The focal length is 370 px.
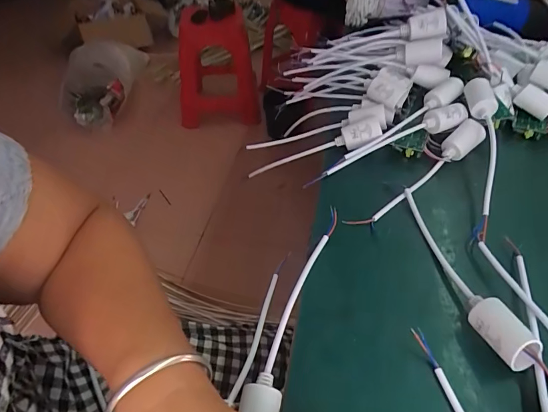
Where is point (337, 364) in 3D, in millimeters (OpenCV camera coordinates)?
(46, 116, 273)

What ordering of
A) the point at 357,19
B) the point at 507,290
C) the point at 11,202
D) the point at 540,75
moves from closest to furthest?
the point at 11,202, the point at 507,290, the point at 540,75, the point at 357,19

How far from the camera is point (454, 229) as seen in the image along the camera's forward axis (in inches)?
14.12

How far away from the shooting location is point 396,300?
0.306m

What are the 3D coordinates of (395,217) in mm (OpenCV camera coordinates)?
(122, 12, 374)

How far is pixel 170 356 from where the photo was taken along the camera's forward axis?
0.668 ft

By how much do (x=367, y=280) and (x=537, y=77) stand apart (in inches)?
13.87

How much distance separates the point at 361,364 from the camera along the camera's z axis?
0.272m

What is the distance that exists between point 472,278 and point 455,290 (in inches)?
1.06

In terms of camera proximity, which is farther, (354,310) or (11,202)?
(354,310)

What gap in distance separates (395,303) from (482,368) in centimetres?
7.4

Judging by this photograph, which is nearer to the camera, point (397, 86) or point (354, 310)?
point (354, 310)

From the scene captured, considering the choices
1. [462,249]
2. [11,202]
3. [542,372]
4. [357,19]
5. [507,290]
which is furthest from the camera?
[357,19]

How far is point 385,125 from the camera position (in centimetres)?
45.4

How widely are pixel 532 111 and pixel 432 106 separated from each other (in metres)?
0.126

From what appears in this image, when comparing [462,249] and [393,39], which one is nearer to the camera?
[462,249]

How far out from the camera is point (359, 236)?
0.360 metres

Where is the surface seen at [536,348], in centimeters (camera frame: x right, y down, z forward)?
(17.7, 9.6, 25.2)

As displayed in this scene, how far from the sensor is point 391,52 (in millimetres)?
529

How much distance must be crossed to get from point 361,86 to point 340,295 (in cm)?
34.2

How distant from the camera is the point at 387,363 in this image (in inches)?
10.67

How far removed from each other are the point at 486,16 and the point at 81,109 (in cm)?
182.6

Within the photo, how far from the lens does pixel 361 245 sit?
13.77 inches
